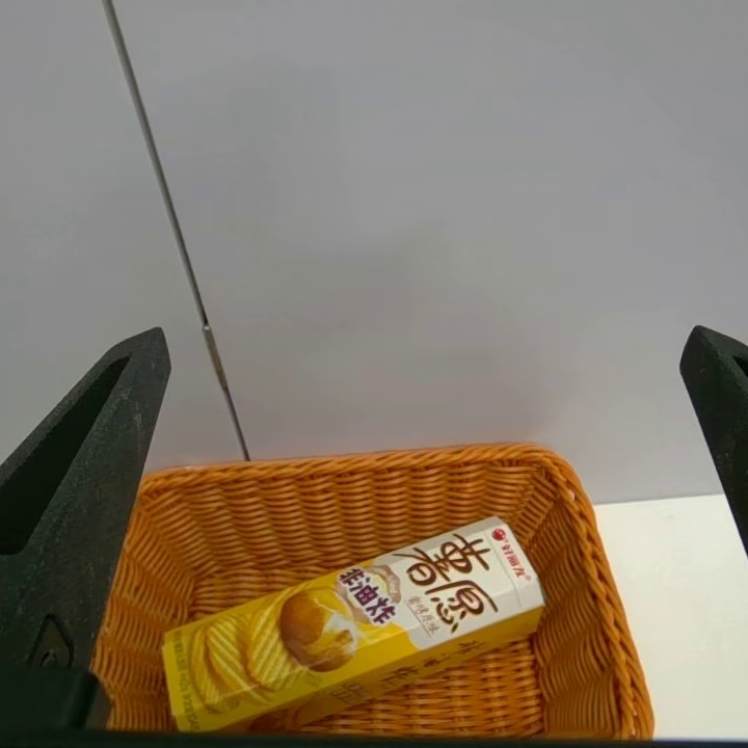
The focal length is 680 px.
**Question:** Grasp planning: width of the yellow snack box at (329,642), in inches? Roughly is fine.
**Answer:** Roughly 3 in

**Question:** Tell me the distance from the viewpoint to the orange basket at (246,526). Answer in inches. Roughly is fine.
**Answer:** Roughly 18 in

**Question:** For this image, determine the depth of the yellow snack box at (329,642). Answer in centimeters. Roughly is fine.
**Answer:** Roughly 37 cm

